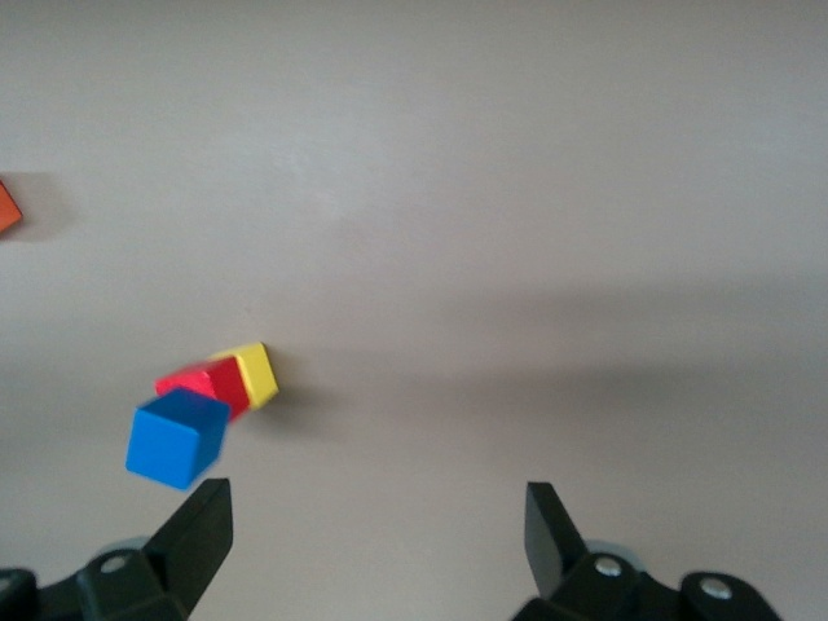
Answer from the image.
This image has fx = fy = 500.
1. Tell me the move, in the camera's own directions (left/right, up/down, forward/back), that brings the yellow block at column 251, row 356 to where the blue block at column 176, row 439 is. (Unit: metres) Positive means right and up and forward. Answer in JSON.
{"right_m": -0.017, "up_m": -0.048, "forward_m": -0.108}
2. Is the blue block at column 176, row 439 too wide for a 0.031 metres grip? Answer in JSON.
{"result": true}
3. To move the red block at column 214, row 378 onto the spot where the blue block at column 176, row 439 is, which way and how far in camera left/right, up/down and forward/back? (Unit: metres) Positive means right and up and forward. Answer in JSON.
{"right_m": -0.007, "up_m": -0.036, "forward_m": -0.047}
